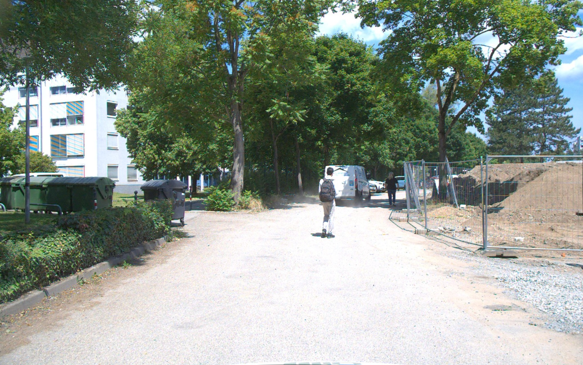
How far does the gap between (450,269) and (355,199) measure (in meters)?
16.2

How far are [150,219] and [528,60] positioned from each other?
15487 mm

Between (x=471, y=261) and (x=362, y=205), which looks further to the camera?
(x=362, y=205)

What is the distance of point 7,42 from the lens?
7311 millimetres

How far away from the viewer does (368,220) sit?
57.2 ft

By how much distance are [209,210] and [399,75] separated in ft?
32.7

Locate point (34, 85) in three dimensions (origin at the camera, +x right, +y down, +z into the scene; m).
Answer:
(-5.36, -1.82, 10.05)

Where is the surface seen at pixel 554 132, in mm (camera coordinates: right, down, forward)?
(37560, -6503, 71363)

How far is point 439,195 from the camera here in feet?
71.1

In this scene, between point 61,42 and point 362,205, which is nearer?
point 61,42

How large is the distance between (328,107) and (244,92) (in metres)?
8.51

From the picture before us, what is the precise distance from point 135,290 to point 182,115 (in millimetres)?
17012

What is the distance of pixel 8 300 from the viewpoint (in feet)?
17.6

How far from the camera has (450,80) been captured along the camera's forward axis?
83.2 feet

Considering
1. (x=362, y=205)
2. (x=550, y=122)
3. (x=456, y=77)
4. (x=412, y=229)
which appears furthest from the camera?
(x=550, y=122)

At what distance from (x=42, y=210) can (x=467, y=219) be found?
50.6ft

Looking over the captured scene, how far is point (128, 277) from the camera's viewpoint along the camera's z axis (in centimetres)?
751

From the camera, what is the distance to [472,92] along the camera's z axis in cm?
2284

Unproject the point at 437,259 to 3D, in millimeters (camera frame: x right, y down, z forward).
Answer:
(2736, 1484, 9507)

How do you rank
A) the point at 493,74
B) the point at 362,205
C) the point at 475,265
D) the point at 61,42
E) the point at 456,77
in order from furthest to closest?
the point at 362,205 > the point at 456,77 > the point at 493,74 > the point at 475,265 > the point at 61,42

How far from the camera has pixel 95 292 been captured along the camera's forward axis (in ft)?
21.5

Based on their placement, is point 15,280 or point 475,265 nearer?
point 15,280

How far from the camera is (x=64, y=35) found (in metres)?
6.28
